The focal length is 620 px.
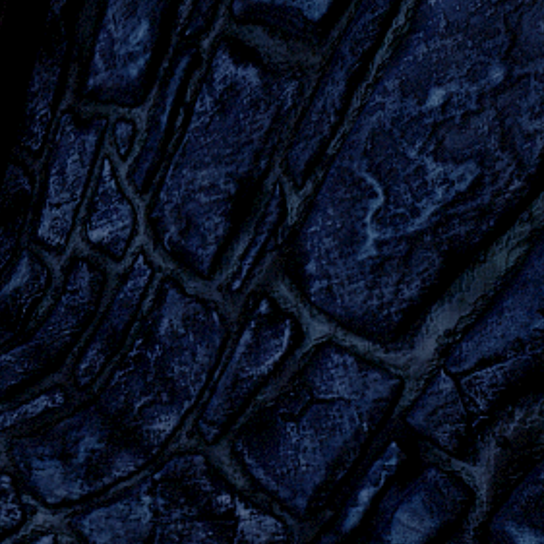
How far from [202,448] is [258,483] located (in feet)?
0.96

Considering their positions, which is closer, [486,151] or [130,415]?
[486,151]

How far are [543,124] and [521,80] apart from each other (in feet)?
0.48

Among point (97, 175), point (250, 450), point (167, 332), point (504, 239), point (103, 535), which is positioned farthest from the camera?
point (97, 175)

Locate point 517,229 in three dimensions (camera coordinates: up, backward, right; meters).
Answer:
(0.11, -2.06, 0.71)

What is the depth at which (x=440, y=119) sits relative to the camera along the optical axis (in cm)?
217

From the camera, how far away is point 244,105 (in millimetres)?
2514

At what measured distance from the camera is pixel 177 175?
2.68m

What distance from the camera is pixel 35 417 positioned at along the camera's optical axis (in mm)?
2682

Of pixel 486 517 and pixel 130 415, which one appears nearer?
pixel 486 517

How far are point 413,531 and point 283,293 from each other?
985mm

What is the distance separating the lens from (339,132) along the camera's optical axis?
7.64ft

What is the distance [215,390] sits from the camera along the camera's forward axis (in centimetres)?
262

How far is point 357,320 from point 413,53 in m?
0.88

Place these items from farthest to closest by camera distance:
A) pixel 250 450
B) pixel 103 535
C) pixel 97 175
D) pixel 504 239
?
pixel 97 175
pixel 250 450
pixel 103 535
pixel 504 239

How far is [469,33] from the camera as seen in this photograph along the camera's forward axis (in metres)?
2.13

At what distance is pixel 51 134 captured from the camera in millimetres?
3062

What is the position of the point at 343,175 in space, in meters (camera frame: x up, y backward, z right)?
(0.32, -2.32, 0.23)

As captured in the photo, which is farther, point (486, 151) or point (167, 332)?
point (167, 332)

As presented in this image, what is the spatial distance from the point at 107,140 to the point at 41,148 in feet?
1.53

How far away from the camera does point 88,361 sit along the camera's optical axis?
2.91 m

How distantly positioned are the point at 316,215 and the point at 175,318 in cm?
78

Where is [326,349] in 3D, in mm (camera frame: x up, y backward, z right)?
(-300, -2368, 186)
